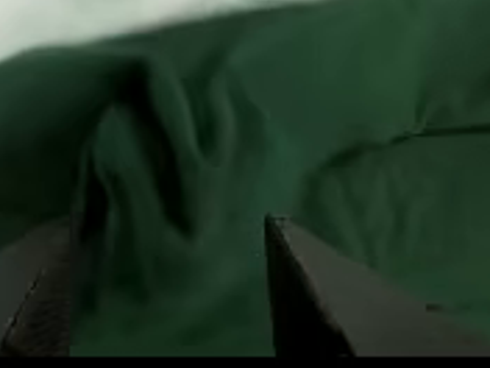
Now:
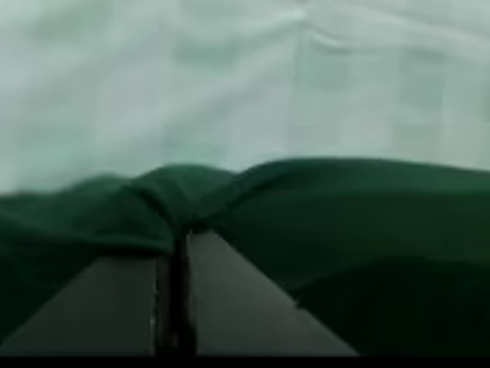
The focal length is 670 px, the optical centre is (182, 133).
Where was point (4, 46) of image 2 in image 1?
out of view
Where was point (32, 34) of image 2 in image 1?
out of view
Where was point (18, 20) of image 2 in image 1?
out of view
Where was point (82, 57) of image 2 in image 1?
out of view
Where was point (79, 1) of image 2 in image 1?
out of view
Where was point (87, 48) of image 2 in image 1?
out of view
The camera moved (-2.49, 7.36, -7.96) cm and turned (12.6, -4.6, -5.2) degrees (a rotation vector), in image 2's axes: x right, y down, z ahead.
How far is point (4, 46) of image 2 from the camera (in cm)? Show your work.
In image 1: out of view, so can't triangulate
Depth by eye ≈ 34.7 cm
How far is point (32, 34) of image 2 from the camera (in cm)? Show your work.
In image 1: out of view, so can't triangulate
Depth by eye ≈ 35.3 cm
